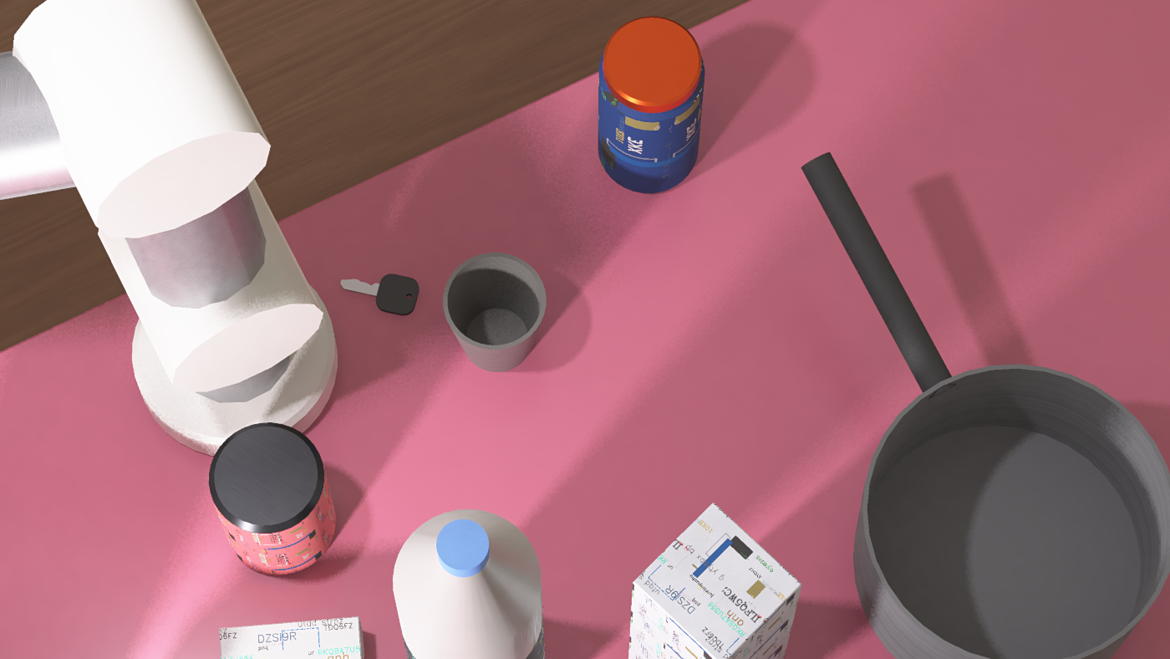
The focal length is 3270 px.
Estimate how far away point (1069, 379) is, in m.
2.101
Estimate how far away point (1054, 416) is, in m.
2.168
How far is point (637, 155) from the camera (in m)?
2.199
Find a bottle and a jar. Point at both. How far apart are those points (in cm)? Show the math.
Bottle: pixel (470, 590), depth ≈ 188.2 cm
Jar: pixel (650, 104), depth ≈ 212.3 cm
Offset in the image plane ≈ 31.5 cm
Depth offset = 212.3 - 188.2 = 24.1 cm
Distance = √(offset in the image plane² + depth offset²) = √(31.5² + 24.1²) = 39.7 cm
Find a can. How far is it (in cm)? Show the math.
Location: (272, 498)
Edges: (220, 518), (326, 479)
Size in pixels = √((326 - 220)² + (518 - 479)²) = 113 px
True size ≈ 7.2 cm
Depth = focal length · true size / size in pixels = 3270 · 7.2 / 113 = 208.4 cm
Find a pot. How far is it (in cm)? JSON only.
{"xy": [999, 496], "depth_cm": 218.9}
